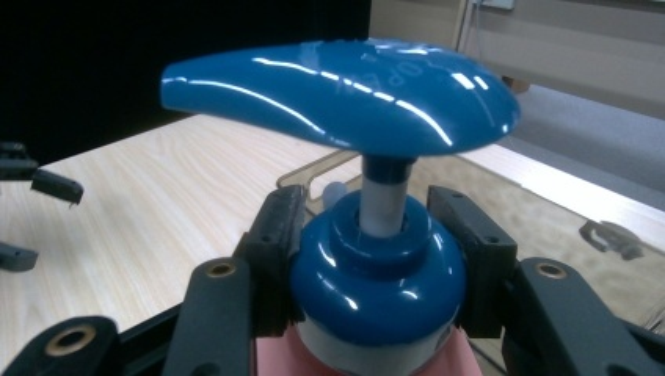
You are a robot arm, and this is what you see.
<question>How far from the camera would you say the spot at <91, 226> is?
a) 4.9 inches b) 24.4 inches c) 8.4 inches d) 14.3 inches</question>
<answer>d) 14.3 inches</answer>
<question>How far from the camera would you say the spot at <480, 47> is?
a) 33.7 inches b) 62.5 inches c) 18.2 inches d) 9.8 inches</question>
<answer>b) 62.5 inches</answer>
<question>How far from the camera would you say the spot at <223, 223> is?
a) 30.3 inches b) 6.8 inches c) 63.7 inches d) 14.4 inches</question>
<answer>d) 14.4 inches</answer>
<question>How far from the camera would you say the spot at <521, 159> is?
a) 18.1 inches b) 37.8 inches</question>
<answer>a) 18.1 inches</answer>
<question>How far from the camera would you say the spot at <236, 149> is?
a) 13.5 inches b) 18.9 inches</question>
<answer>b) 18.9 inches</answer>
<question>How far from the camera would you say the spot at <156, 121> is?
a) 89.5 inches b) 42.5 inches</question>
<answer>b) 42.5 inches</answer>
